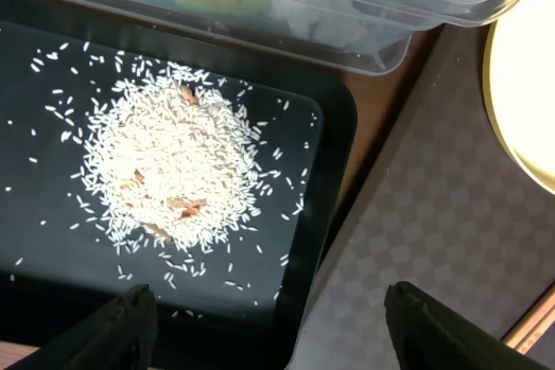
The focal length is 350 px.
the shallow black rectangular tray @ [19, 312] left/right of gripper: left
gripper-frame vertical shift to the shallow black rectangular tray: 10.0cm down
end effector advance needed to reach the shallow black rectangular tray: 8.8cm
